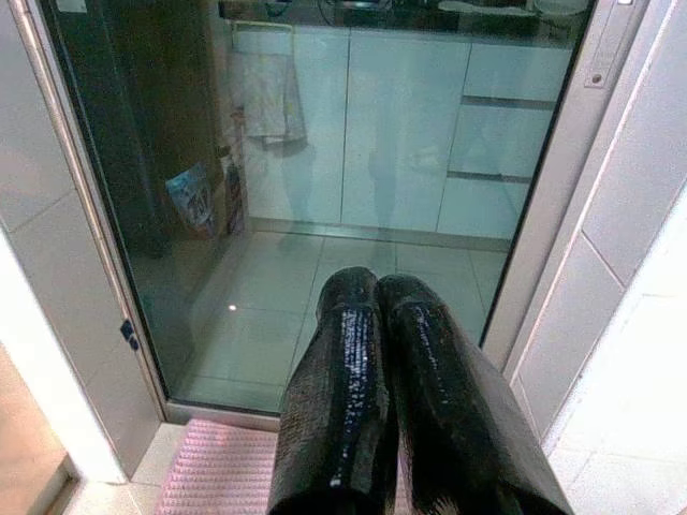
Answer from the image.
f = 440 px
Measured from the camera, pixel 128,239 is 702mm away.
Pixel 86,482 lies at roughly 777mm from the camera.
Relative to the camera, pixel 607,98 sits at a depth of 445mm.
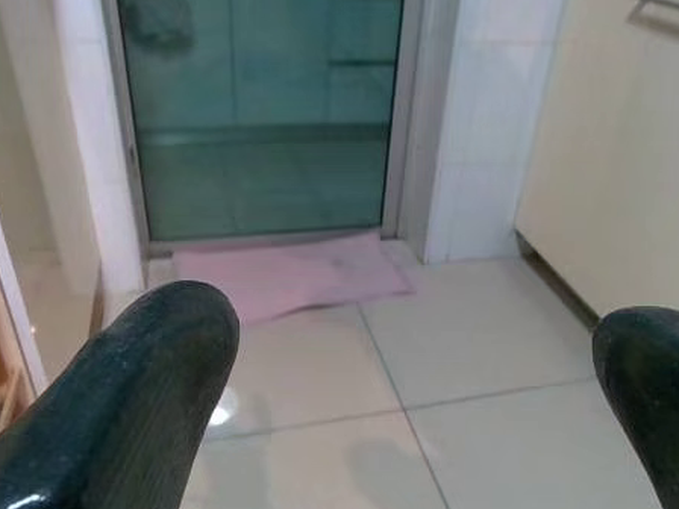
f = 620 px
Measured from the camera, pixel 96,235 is 1253mm away.
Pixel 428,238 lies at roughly 1469mm from the camera.
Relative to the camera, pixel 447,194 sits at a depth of 1417mm.
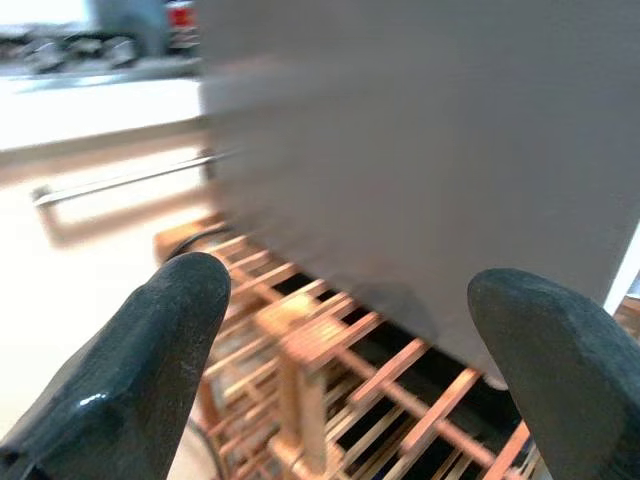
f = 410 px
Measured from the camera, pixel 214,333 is 92mm away.
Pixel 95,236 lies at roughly 444mm from the camera.
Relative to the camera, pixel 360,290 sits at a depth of 367mm.
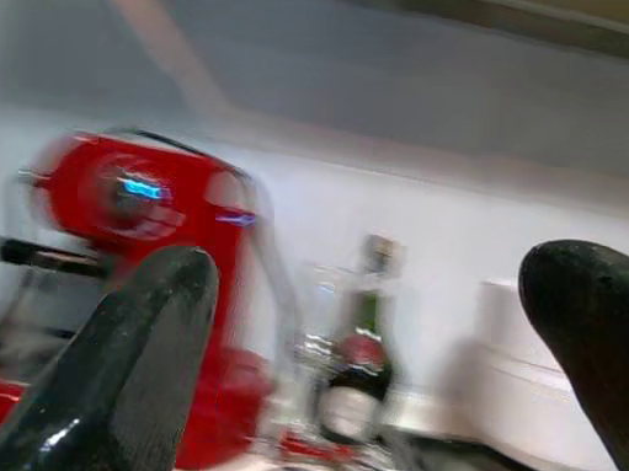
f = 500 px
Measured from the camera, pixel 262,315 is 644mm away.
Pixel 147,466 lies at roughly 69mm from the camera.
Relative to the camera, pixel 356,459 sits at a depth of 502mm.
